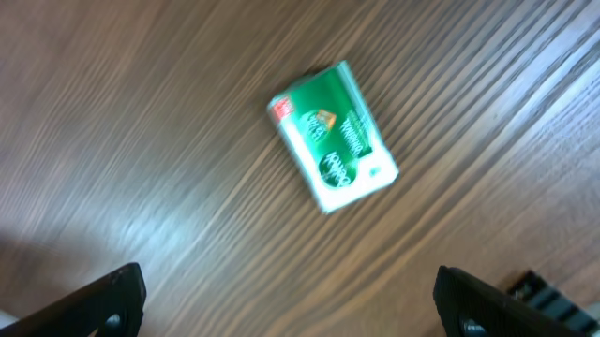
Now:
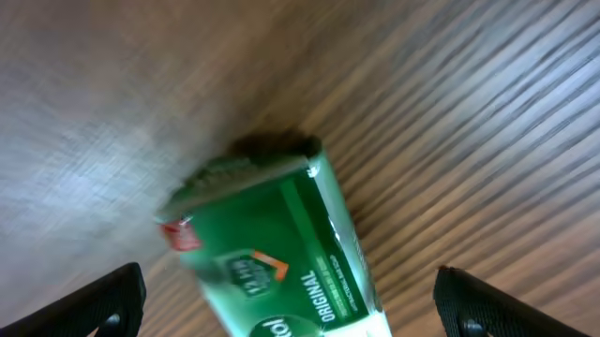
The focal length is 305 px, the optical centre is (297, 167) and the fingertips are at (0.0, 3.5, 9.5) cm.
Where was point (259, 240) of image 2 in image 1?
[321, 103]
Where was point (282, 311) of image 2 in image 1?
[335, 146]
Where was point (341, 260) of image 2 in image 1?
[361, 112]
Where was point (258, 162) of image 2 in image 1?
[316, 72]
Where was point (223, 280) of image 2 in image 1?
[303, 131]
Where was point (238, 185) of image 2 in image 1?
[310, 78]
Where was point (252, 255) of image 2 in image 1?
[319, 111]
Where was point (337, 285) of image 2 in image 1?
[360, 127]
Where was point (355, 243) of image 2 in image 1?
[368, 109]
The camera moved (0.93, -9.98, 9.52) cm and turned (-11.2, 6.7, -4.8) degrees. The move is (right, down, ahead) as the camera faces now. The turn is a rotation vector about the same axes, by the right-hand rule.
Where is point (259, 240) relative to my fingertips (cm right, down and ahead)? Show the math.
Same point in image 1: (321, 103)
Lens distortion: small
Corrected for the turn = (321, 103) rotated by (11.2, -6.7, 4.8) degrees = (294, 38)
Parallax in y = 38 - 240 = -202 px
Pixels from centre = 38 - 167 = -129 px
Depth = (focal length * move down - pixels from centre * move ahead) / parallax = (305 * (-9.98) - (-129) * 9.52) / (-202) = (-3043.9 - (-1228.08)) / (-202) = -1815.82 / (-202) = 9.0 cm
Right of the camera = (x - centre x) * depth / focal length = (259 - 297) * 9.0 / 305 = -1.1 cm
Down from the camera = (y - centre y) * depth / focal length = (240 - 167) * 9.0 / 305 = 2.2 cm
Offset = (right, down, depth) - fingertips = (-1.1, 2.2, 9.0) - (0.0, 3.5, 9.5) = (-1.1, -1.3, -0.5) cm
Would the fingertips close on that exact spot? maybe
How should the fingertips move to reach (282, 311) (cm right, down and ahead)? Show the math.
Same point in image 1: (335, 146)
Lens distortion: small
Corrected for the turn = (335, 146) rotated by (11.2, -6.7, 4.8) degrees = (304, 87)
Parallax in y = 87 - 311 = -224 px
Pixels from centre = 87 - 167 = -80 px
Depth = (focal length * move down - pixels from centre * move ahead) / parallax = (305 * (-9.98) - (-80) * 9.52) / (-224) = (-3043.9 - (-761.6)) / (-224) = -2282.3 / (-224) = 10.2 cm
Right of the camera = (x - centre x) * depth / focal length = (282 - 297) * 10.2 / 305 = -0.5 cm
Down from the camera = (y - centre y) * depth / focal length = (311 - 167) * 10.2 / 305 = 4.8 cm
Offset = (right, down, depth) - fingertips = (-0.5, 4.8, 10.2) - (0.0, 3.5, 9.5) = (-0.5, 1.3, 0.7) cm
Would the fingertips close on that exact spot? maybe
